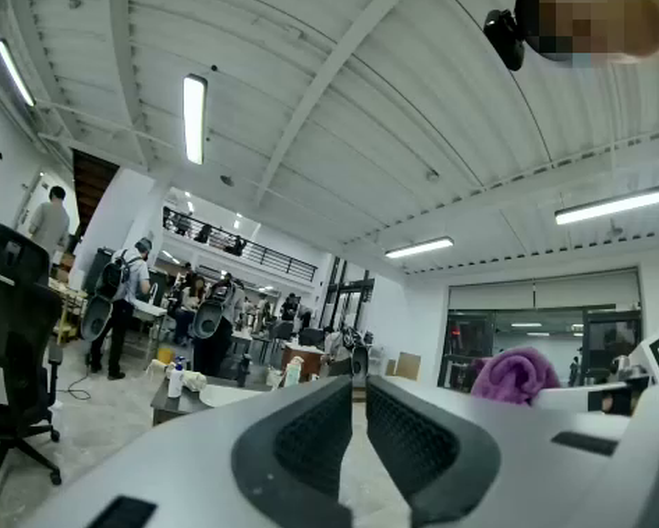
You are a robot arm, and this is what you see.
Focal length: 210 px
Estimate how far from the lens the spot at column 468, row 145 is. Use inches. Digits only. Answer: 57.3
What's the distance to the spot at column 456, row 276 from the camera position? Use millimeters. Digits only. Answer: 3886
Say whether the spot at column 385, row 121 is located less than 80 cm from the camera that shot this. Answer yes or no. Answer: No
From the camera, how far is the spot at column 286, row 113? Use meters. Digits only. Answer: 1.697
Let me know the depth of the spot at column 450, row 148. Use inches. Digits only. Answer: 61.2
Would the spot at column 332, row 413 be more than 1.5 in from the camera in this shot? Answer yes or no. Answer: Yes
